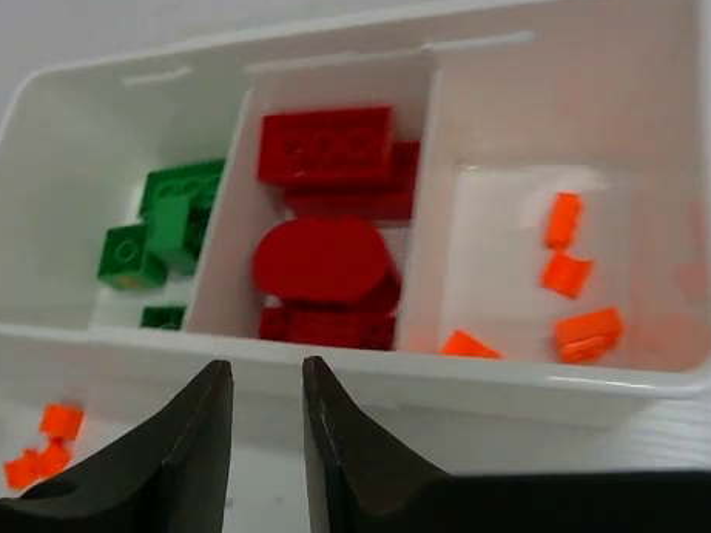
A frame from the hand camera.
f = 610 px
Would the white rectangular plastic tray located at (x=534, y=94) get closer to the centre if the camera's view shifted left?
No.

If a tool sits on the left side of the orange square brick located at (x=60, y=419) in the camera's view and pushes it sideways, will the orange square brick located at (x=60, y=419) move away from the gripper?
No.

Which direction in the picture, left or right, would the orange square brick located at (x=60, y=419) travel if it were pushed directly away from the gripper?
Left.

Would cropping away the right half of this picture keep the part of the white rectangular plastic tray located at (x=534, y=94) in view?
No.

